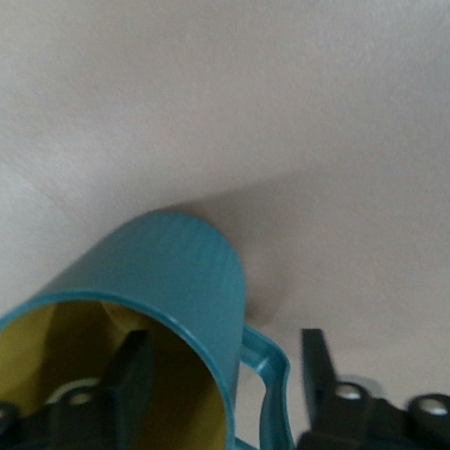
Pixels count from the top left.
forward distance from the jaw tips along the approach axis to the handle at x=271, y=390 = 2.3cm.
left-right and up-down from the tool axis to the handle at x=271, y=390 = Right 1.7cm; down 2.9cm.
